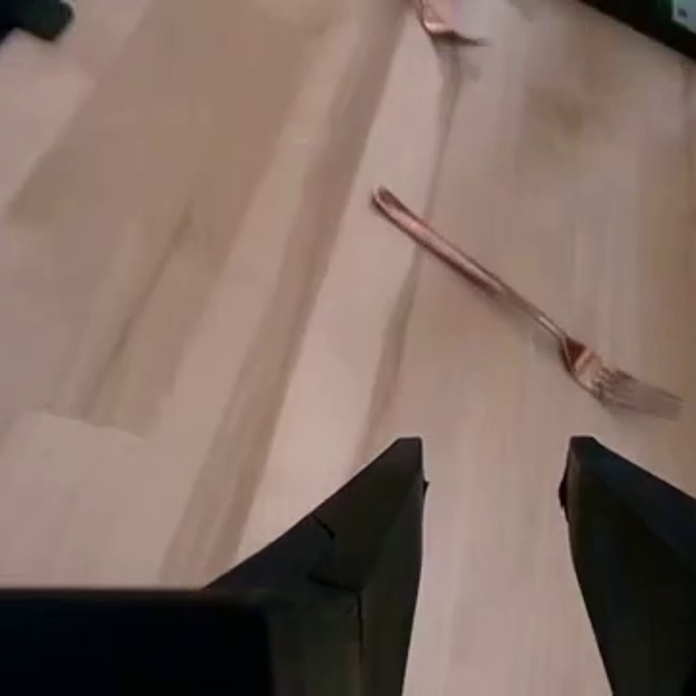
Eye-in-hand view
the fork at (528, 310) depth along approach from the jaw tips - 24cm
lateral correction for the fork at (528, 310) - right
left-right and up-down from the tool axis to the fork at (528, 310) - right by 4cm, down by 5cm
